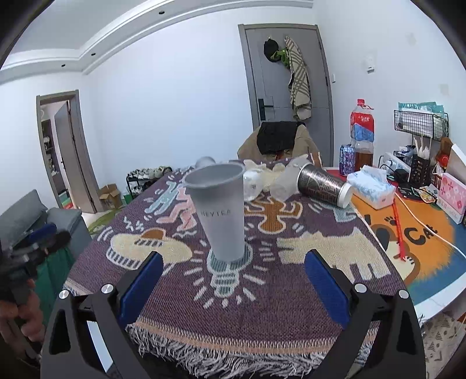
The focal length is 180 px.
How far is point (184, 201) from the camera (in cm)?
53.5
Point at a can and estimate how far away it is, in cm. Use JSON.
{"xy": [347, 150], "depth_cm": 51.9}
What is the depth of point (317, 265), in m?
0.090
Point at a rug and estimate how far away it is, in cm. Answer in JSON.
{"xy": [250, 315], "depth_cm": 19.5}
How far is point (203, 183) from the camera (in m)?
0.275
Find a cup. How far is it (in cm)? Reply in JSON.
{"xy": [214, 187], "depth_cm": 20.8}
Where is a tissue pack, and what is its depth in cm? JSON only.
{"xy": [369, 183], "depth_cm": 37.0}
